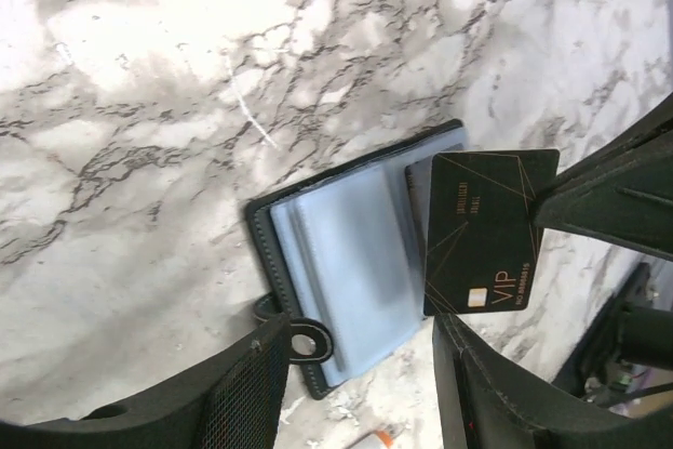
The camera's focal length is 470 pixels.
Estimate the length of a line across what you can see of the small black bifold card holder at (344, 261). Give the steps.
Physical size ≈ 10.1 cm
Edges: (345, 162), (414, 334)
Apparent size = sqrt((414 - 345)^2 + (334 - 162)^2) = 185 px
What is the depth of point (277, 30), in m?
0.202
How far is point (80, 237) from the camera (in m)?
0.159
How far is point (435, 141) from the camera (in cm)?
26.1
